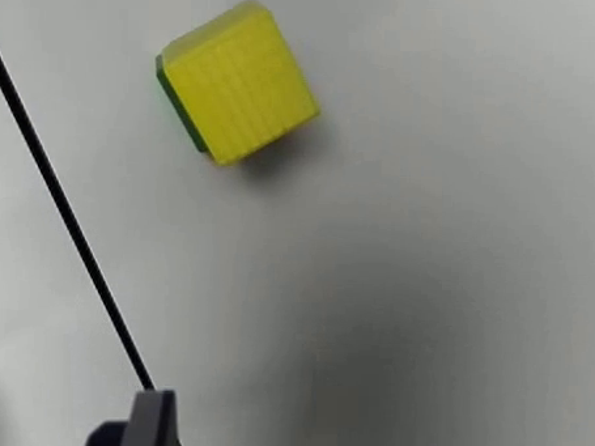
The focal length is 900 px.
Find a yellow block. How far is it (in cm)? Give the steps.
Position in the image: (228, 68)
Edges: (181, 115), (290, 54)
Size in the image = sqrt((290 - 181)^2 + (115 - 54)^2) = 125 px
Physical size: about 5.2 cm
Depth = focal length * physical size / size in the image = 900 * 5.2 / 125 = 37.4 cm
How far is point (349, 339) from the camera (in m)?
0.60
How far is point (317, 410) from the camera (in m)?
0.62
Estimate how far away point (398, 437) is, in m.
0.64
